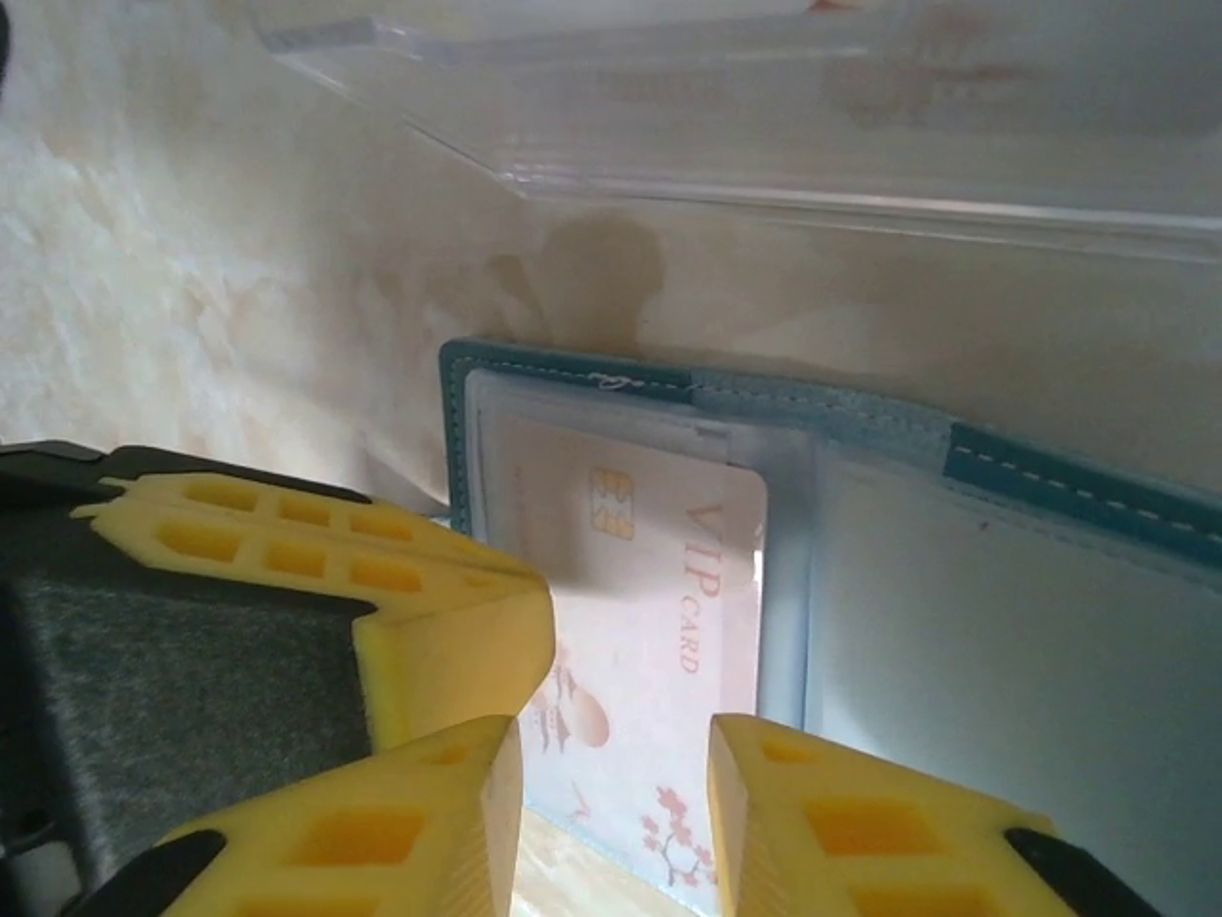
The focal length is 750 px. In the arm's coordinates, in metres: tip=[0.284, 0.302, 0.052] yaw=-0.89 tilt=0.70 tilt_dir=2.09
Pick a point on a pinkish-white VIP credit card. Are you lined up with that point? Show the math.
Pinkish-white VIP credit card: pixel (642, 535)
Going straight down, the gripper lands at: (738, 647)
Error right in the picture ≈ -0.019 m
Error up in the picture ≈ 0.013 m
Picture right, in the arm's axes = (cos(yaw), sin(yaw)) = (cos(-0.89), sin(-0.89)) = (0.629, -0.777)
Picture up, in the arm's axes = (-sin(yaw), cos(yaw)) = (0.777, 0.629)
Move = error right × picture right + error up × picture up = -0.019 × (0.629, -0.777) + 0.013 × (0.777, 0.629) = (-0.002, 0.023) m
Target = tip + move = (0.284, 0.302) + (-0.002, 0.023) = (0.282, 0.325) m
Length of the move = √((-0.002)² + 0.023²) = 0.023 m
Lined up (within 0.02 m)? 0.023 ≥ 0.02, so no
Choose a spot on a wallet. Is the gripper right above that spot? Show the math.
Wallet: pixel (978, 606)
Going straight down, the gripper lands at: (738, 647)
Error right in the picture ≈ 0.030 m
Error up in the picture ≈ 0.015 m
Picture right, in the arm's axes = (cos(yaw), sin(yaw)) = (cos(-0.89), sin(-0.89)) = (0.629, -0.777)
Picture up, in the arm's axes = (-sin(yaw), cos(yaw)) = (0.777, 0.629)
Move = error right × picture right + error up × picture up = 0.030 × (0.629, -0.777) + 0.015 × (0.777, 0.629) = (0.031, -0.014) m
Target = tip + move = (0.284, 0.302) + (0.031, -0.014) = (0.315, 0.288) m
Length of the move = √(0.031² + (-0.014)²) = 0.034 m
Lined up (within 0.02 m)? 0.034 ≥ 0.02, so no
